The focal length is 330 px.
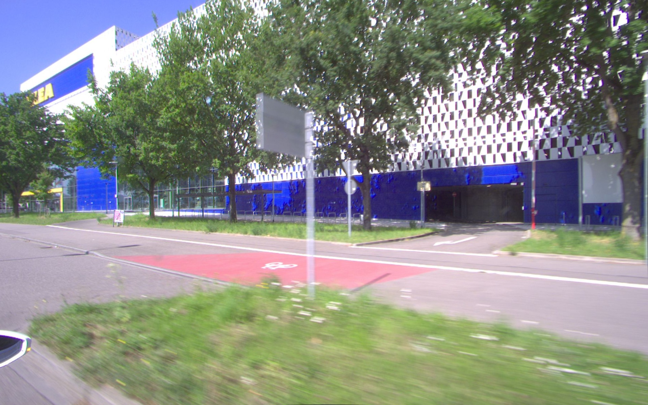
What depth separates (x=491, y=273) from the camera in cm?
720

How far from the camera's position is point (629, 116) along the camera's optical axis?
13.1m

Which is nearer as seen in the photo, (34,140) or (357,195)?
(357,195)

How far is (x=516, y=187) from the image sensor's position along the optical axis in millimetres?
29062

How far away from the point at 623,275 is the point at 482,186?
1022 inches

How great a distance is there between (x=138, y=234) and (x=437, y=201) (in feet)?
127

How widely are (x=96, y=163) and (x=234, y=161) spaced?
56.6 ft

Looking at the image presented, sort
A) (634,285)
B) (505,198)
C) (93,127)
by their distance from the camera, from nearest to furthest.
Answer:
(634,285), (93,127), (505,198)

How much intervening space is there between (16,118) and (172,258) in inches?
1699

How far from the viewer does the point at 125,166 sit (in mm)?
31908

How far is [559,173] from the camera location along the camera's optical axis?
24.3m

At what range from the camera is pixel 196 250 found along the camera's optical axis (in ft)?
38.0

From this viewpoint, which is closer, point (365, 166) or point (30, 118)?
point (365, 166)

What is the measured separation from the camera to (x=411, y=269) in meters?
7.81

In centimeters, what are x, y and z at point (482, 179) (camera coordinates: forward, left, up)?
(2709, -1289, 230)

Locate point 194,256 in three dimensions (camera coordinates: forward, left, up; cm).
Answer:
(1062, 417, -147)

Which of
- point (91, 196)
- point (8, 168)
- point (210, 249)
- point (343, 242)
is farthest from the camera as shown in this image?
point (91, 196)

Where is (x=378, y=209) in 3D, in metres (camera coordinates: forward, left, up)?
(32.10, -5.24, -0.11)

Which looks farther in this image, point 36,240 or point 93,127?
point 93,127

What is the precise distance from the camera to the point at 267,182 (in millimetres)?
40046

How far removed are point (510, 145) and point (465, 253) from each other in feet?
85.9

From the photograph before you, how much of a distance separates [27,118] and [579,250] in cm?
5237

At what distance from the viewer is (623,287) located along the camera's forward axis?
5765 millimetres
